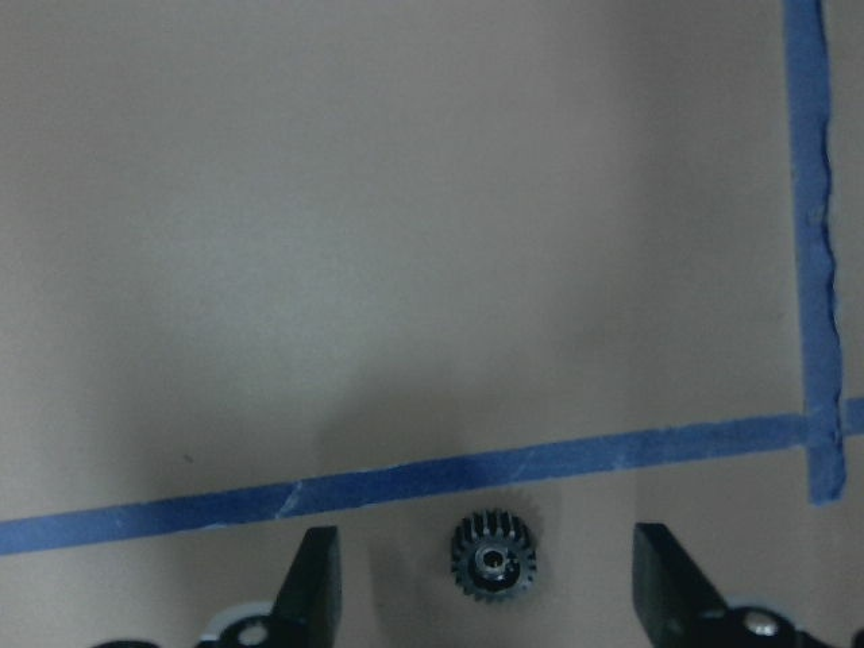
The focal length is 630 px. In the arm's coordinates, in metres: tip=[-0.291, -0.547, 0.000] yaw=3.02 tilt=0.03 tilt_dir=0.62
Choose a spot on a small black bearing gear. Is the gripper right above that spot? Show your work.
Small black bearing gear: pixel (493, 566)
Where the gripper would land: (483, 545)
Gap right in the image ≈ 0.003 m
Gap up in the image ≈ -0.007 m
Image right, in the arm's axes = (cos(yaw), sin(yaw)) = (cos(3.02), sin(3.02)) = (-0.993, 0.121)
Image up, in the arm's axes = (-sin(yaw), cos(yaw)) = (-0.121, -0.993)
Move = gap right × image right + gap up × image up = 0.003 × (-0.993, 0.121) + (-0.007) × (-0.121, -0.993) = (-0.002, 0.007) m
Target = tip + move = (-0.291, -0.547) + (-0.002, 0.007) = (-0.293, -0.540) m
Length of the move = √((-0.002)² + 0.007²) = 0.007 m
Lined up (within 0.02 m)? 0.007 < 0.02, so yes
